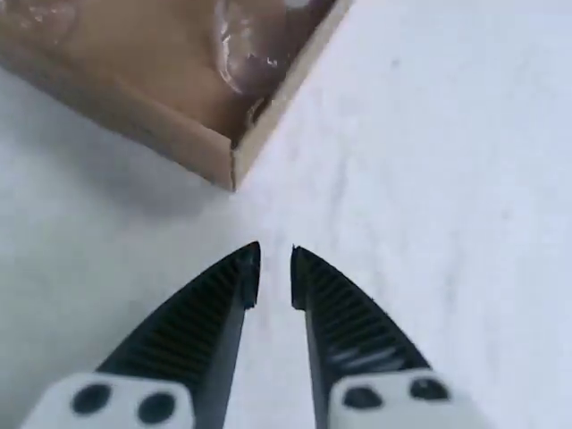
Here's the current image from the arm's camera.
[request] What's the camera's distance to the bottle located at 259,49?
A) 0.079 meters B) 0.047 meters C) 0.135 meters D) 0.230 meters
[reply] D)
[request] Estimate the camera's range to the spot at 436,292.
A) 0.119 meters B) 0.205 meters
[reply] B)
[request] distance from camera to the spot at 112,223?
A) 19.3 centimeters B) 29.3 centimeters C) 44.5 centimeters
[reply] A)
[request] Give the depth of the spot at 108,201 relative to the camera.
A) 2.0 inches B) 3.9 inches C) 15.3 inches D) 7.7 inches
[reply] D)
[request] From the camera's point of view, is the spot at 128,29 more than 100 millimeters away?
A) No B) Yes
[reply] B)
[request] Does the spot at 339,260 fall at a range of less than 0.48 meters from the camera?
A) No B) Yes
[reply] B)
